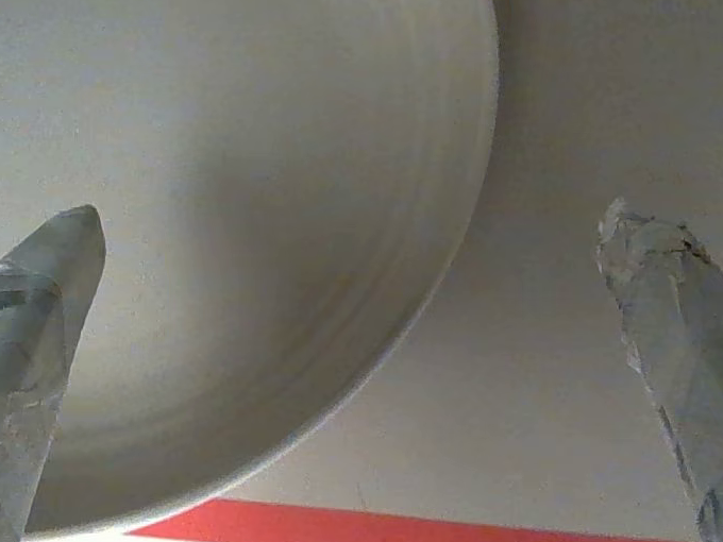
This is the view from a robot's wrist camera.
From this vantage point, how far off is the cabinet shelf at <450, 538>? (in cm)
approximately 14.6 cm
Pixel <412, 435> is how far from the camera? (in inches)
approximately 6.0 in
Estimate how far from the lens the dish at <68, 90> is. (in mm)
approximately 174 mm
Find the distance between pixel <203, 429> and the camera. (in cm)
approximately 14.9 cm
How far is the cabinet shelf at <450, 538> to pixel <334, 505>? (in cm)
approximately 2.5 cm
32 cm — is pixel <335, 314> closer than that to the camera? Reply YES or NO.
YES
